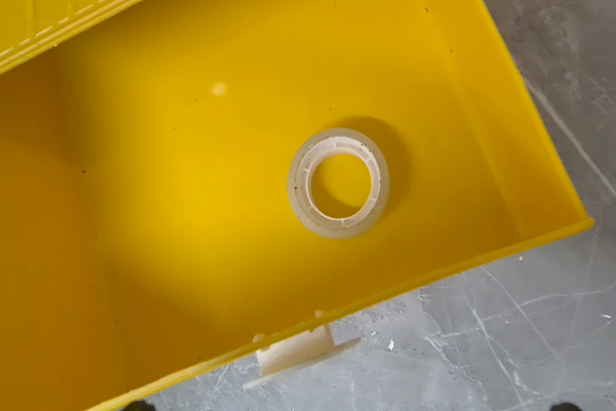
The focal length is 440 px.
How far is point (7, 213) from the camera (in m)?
0.164
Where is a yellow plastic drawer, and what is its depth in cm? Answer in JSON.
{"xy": [141, 250], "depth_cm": 19.4}
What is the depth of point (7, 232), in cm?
16.1
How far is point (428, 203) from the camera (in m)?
0.176
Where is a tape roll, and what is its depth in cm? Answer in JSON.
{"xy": [332, 142], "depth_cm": 17.9}
